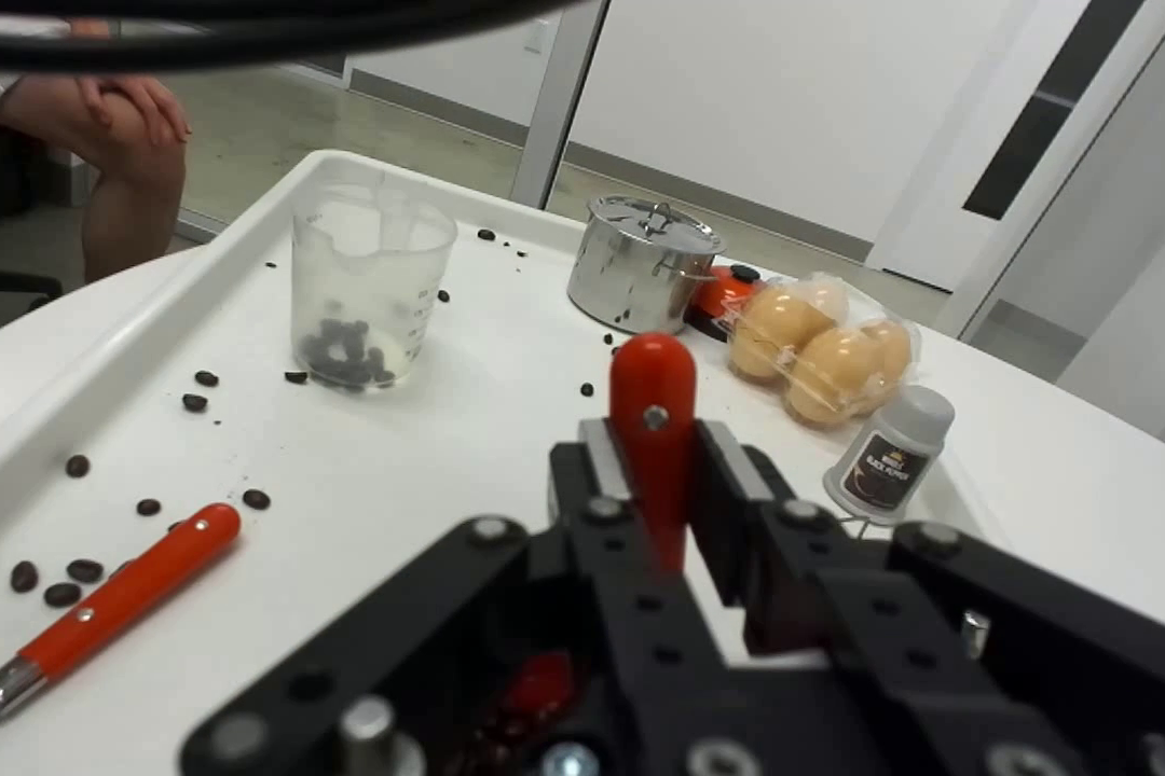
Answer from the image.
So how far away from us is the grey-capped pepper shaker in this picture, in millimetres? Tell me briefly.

The depth is 409mm.

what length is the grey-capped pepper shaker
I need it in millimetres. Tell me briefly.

Around 77mm, longest side.

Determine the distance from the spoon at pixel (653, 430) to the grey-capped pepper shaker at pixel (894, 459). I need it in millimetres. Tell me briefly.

About 302mm, straight-line.

